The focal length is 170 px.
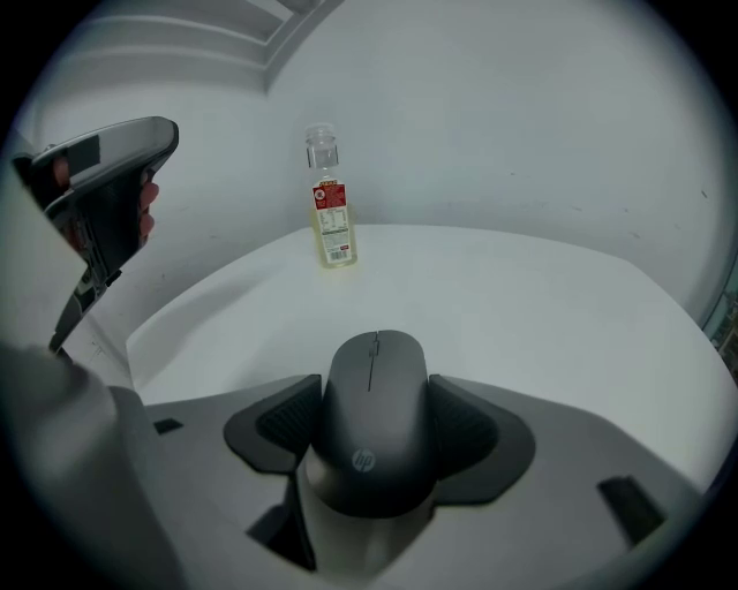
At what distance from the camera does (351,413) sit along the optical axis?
0.234ft

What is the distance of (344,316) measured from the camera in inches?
7.11

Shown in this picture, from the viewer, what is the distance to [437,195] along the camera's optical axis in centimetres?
56.3

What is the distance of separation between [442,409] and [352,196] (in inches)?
30.50

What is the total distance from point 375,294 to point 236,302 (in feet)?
0.667

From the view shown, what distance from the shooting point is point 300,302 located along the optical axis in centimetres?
20.8

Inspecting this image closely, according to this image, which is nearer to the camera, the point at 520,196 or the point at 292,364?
the point at 292,364

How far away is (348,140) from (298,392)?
2.655 feet

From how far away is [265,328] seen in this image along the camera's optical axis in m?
0.170

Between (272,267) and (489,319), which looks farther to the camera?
(272,267)

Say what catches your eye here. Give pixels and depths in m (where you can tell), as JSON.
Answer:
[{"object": "white bench", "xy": [542, 301]}, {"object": "computer mouse", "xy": [373, 396], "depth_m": 0.076}, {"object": "clear bottle", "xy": [328, 205]}]

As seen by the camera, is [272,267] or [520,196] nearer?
[272,267]

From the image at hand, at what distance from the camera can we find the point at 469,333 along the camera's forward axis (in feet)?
0.479

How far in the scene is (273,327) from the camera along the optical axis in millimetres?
172

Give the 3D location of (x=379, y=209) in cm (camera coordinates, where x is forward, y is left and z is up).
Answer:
(67.0, -3.4, 34.2)

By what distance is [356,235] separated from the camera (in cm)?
44.7

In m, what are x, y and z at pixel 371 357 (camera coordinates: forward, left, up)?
(0.097, 0.000, -0.038)

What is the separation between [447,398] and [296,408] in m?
0.067
